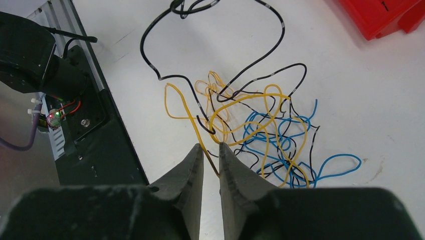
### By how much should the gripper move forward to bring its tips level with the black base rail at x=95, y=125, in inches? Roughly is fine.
About 5 in, forward only.

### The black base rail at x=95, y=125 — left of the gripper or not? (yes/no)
Yes.

